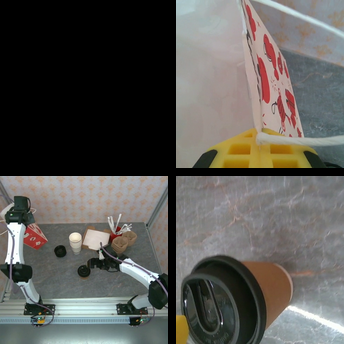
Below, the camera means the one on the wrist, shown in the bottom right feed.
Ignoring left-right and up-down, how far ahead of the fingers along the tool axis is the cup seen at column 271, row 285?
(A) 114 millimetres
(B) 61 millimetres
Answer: B
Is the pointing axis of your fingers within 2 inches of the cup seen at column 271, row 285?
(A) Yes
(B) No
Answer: A
